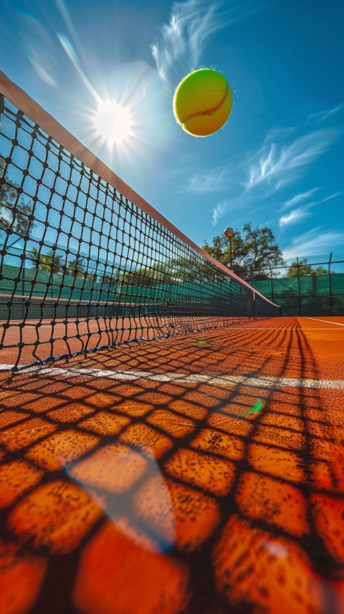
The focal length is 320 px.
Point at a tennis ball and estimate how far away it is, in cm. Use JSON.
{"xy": [202, 102], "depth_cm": 30.5}
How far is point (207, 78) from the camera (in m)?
0.300
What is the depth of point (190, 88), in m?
0.304
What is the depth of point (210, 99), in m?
0.305
